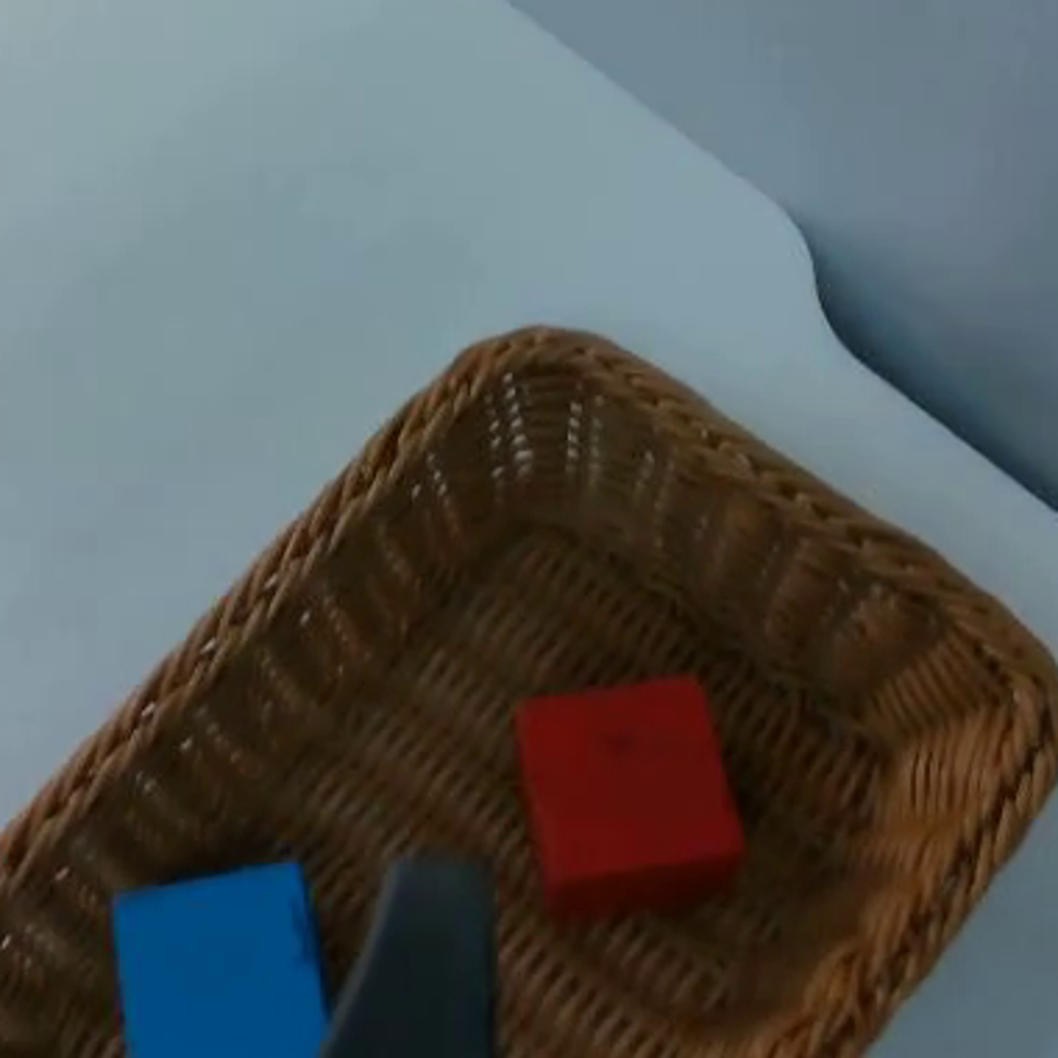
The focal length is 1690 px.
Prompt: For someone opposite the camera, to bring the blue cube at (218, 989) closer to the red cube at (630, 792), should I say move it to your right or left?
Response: Left.

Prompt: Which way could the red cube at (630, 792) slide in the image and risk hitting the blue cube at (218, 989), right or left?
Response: Left.

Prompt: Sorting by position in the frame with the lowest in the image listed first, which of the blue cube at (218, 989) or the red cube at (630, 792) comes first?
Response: The blue cube.

